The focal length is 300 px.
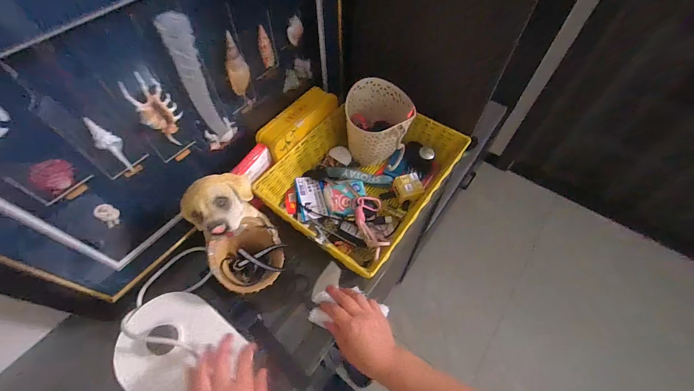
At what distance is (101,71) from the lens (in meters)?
0.351

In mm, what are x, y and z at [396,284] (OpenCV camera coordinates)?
(229, 411, 1382)

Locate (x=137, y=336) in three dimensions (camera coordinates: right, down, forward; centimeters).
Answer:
(-29.3, 19.7, 41.9)

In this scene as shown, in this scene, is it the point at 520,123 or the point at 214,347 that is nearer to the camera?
the point at 214,347

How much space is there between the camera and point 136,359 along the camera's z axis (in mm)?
430

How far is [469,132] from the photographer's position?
583 mm

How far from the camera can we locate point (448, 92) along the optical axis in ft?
1.881

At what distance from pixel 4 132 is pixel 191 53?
206mm

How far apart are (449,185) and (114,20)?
1.159m

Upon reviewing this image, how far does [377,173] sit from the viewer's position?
614mm

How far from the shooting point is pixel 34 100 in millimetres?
321

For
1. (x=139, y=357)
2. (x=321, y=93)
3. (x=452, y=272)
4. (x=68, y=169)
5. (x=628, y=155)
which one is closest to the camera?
(x=68, y=169)

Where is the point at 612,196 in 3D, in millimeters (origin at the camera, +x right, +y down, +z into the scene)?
(1070, 3, 1211)

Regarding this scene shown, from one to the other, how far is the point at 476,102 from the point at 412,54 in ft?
0.491

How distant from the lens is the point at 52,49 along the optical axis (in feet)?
1.027

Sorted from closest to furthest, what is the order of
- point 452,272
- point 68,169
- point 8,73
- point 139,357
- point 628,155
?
point 8,73
point 68,169
point 139,357
point 628,155
point 452,272

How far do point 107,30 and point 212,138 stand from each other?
0.645 ft

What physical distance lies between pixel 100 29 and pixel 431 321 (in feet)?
4.515

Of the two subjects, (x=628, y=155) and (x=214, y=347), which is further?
(x=628, y=155)

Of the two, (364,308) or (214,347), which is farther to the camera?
(364,308)

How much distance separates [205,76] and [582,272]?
4.993ft

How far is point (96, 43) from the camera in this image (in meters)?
0.334

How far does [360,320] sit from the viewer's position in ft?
1.399
